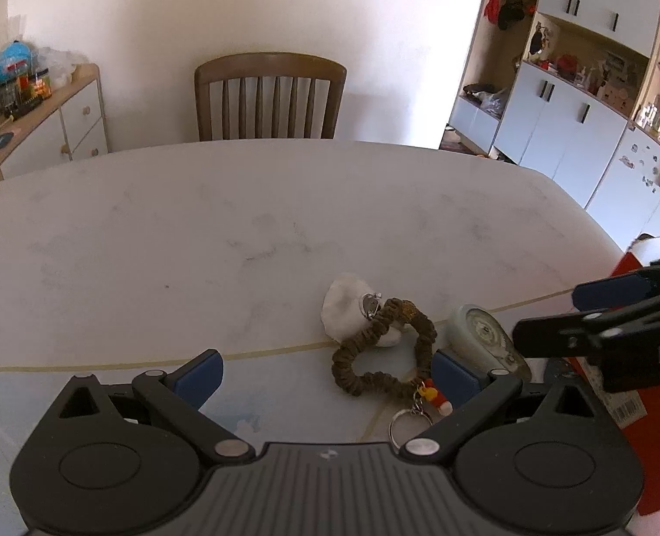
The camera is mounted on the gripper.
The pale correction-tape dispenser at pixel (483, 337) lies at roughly 199 mm from the camera.
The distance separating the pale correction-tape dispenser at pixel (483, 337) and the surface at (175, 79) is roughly 1045 mm.
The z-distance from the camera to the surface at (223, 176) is 324 mm.
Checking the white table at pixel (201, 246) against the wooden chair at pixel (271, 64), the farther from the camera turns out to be the wooden chair.
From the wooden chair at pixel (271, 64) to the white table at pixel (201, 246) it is 809 mm.
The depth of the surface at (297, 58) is 814 mm.
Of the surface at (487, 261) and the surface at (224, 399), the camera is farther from the surface at (487, 261).
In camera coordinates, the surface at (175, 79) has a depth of 795 mm.
